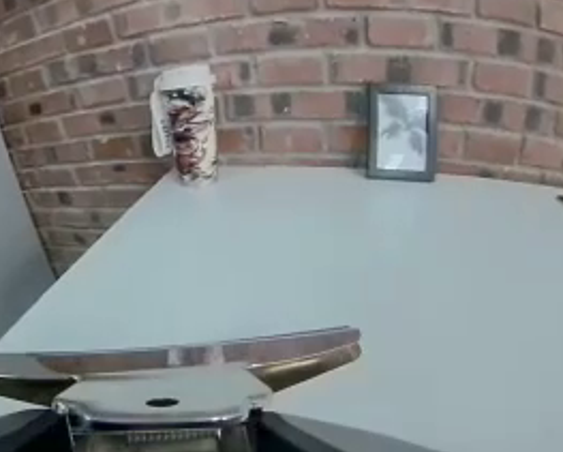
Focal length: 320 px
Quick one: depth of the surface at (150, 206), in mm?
~450 mm
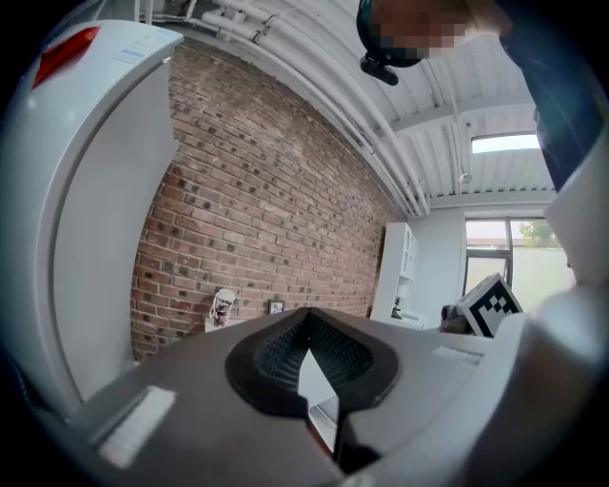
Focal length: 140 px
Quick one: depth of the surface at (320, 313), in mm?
~98 mm
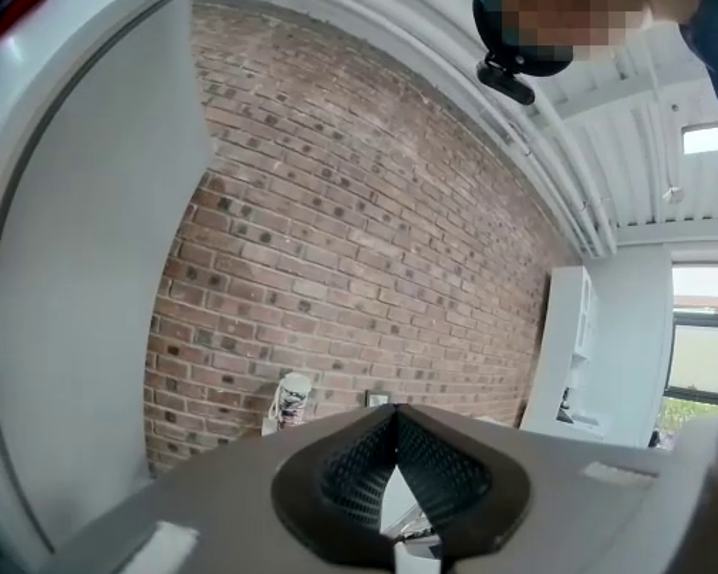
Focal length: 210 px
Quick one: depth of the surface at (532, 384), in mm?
~1266 mm
